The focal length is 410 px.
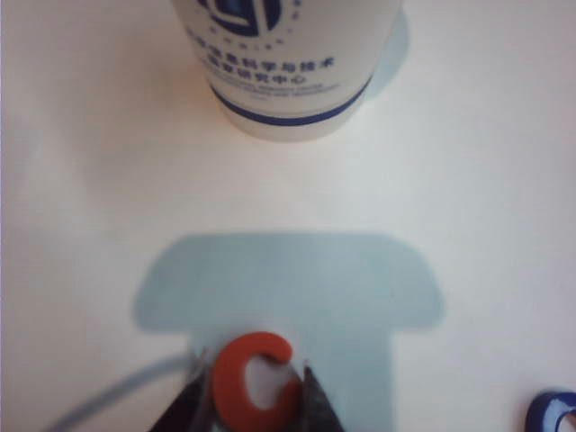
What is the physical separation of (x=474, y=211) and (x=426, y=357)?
0.149ft

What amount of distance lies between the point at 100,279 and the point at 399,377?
8.5cm

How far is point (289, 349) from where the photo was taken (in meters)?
0.105

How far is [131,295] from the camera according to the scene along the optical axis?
0.373 feet

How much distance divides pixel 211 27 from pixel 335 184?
58mm

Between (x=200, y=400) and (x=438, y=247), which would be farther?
(x=438, y=247)

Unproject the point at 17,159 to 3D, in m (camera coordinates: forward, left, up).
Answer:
(0.130, 0.087, 0.017)

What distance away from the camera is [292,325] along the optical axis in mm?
110

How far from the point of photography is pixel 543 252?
118 mm

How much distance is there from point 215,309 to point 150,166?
1.96 inches

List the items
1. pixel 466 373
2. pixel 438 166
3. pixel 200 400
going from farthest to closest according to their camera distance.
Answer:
pixel 438 166, pixel 466 373, pixel 200 400

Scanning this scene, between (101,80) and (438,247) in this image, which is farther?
(101,80)

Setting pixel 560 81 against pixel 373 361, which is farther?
pixel 560 81

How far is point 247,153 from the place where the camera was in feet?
0.428

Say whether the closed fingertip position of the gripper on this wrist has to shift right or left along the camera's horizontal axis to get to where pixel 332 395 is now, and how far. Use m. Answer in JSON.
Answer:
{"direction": "right", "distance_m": 0.019}

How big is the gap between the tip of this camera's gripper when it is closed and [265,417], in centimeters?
1.2

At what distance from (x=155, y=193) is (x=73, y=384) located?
0.056m

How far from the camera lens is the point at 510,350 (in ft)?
0.354

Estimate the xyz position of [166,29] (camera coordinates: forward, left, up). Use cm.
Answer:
(15.0, 4.6, 6.8)

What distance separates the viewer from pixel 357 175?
127 millimetres

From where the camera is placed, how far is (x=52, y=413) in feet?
0.337

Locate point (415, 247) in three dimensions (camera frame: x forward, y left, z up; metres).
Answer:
(0.119, -0.035, -0.009)

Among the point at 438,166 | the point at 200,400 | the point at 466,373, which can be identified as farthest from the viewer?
the point at 438,166

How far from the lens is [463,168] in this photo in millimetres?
128

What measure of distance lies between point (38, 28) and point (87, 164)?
6.4 cm

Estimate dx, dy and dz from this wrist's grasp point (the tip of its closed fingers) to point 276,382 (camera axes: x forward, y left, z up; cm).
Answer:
(0.9, -0.5, -0.6)
